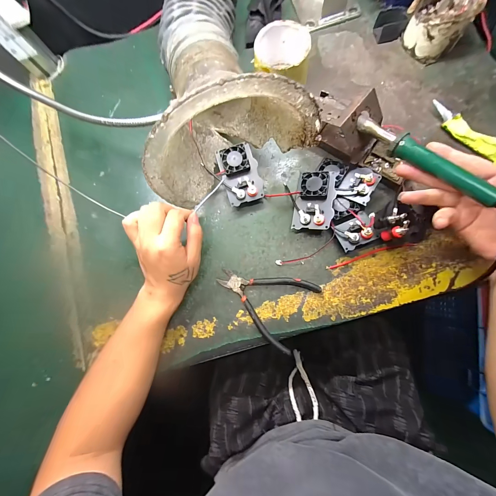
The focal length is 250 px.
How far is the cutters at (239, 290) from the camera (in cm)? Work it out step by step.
Endpoints: (226, 272), (290, 355)
Actual span ≈ 15.5 cm
Span in the image = √((290 - 226)² + (355 - 272)²) = 105 px
Distance = focal length · actual span / span in the image = 250 · 15.5 / 105 = 36.9 cm
